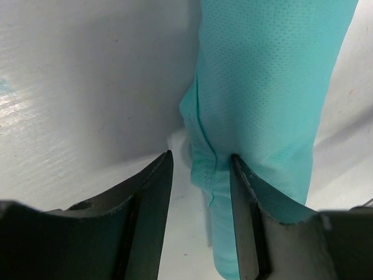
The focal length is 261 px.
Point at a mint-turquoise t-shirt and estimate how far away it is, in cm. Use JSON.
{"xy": [271, 67], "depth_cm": 11.4}
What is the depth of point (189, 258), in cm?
23.8
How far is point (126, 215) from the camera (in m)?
0.07
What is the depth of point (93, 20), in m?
0.10
